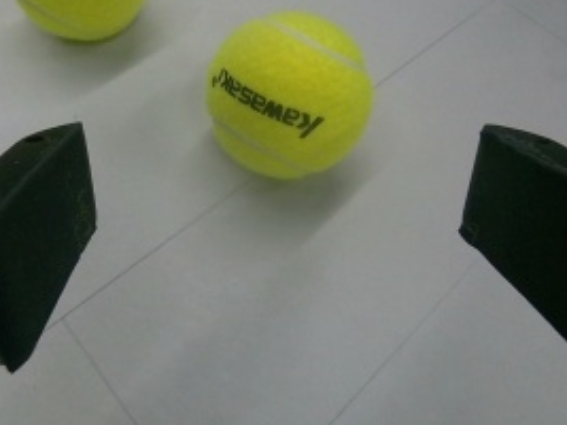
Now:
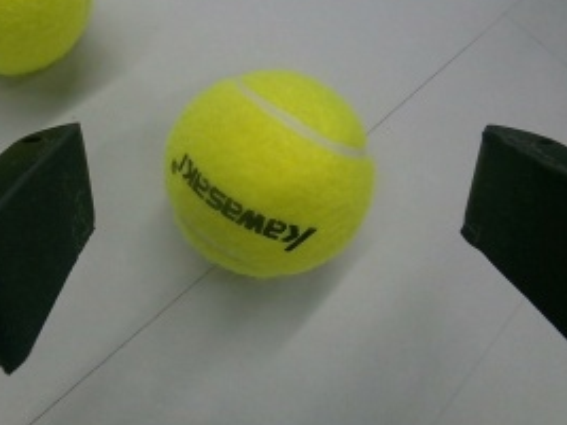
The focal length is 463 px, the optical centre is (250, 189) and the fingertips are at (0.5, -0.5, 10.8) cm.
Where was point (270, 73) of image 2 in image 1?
[287, 10]
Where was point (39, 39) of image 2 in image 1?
[110, 5]
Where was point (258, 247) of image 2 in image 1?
[278, 134]
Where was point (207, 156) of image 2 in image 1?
[238, 65]
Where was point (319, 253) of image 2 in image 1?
[329, 148]
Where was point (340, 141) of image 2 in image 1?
[341, 53]
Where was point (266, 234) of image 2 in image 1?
[284, 122]
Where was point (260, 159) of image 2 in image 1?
[279, 62]
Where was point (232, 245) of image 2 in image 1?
[258, 134]
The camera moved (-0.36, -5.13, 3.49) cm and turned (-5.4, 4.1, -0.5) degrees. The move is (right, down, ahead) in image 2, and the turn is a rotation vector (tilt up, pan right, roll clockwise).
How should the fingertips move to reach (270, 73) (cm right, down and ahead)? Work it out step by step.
Match in image 1: (287, 10)
Lens distortion: small
Corrected for the turn = (287, 10) rotated by (5.4, -4.1, 0.5) degrees = (256, -41)
Disparity in y = -41 - 73 = -114 px
Pixels from centre = -41 - 189 = -230 px
Depth = (focal length * move down - pixels from centre * move ahead) / disparity = (463 * (-5.13) - (-230) * 3.49) / (-114) = (-2375.19 - (-802.7)) / (-114) = -1572.49 / (-114) = 13.8 cm
Right of the camera = (x - centre x) * depth / focal length = (270 - 250) * 13.8 / 463 = 0.6 cm
Down from the camera = (y - centre y) * depth / focal length = (73 - 189) * 13.8 / 463 = -3.5 cm
Offset = (right, down, depth) - fingertips = (0.6, -3.5, 13.8) - (0.5, -0.5, 10.8) = (0.1, -3.0, 3.0) cm
If I closed now, would that point be between the fingertips? no
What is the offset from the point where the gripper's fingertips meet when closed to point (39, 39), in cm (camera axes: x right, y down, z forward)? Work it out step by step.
Match in image 1: (110, 5)
Lens distortion: small
Corrected for the turn = (110, 5) rotated by (5.4, -4.1, 0.5) degrees = (68, -55)
Disparity in y = -55 - 39 = -94 px
Pixels from centre = -55 - 189 = -244 px
Depth = (focal length * move down - pixels from centre * move ahead) / disparity = (463 * (-5.13) - (-244) * 3.49) / (-94) = (-2375.19 - (-851.56)) / (-94) = -1523.63 / (-94) = 16.2 cm
Right of the camera = (x - centre x) * depth / focal length = (39 - 250) * 16.2 / 463 = -7.4 cm
Down from the camera = (y - centre y) * depth / focal length = (39 - 189) * 16.2 / 463 = -5.2 cm
Offset = (right, down, depth) - fingertips = (-7.4, -5.2, 16.2) - (0.5, -0.5, 10.8) = (-7.9, -4.7, 5.4) cm
If I closed now, would that point be between the fingertips? no
